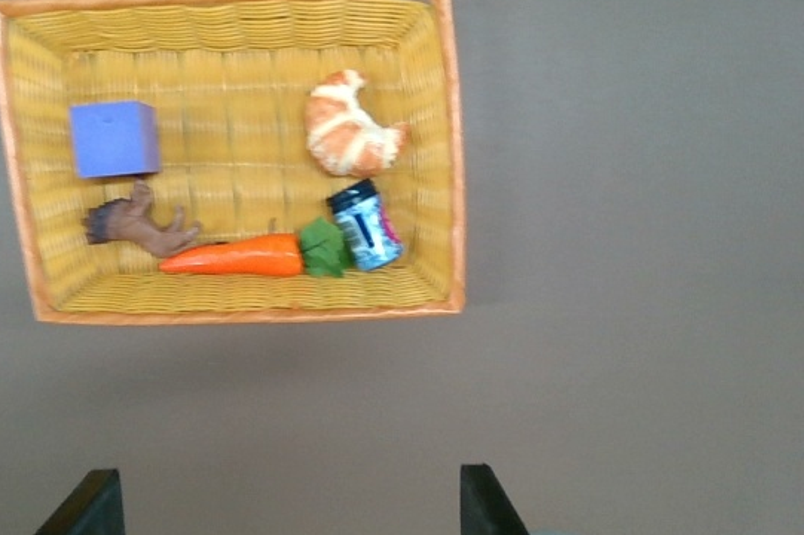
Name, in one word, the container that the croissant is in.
Basket
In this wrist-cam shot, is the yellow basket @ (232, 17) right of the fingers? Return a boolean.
false
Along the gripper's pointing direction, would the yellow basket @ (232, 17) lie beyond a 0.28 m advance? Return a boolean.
true
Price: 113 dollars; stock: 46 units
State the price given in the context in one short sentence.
The price is 113 dollars.
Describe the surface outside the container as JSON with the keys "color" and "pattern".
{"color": "gray", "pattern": "plain"}
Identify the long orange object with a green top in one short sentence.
It is a carrot, probably a toy one.
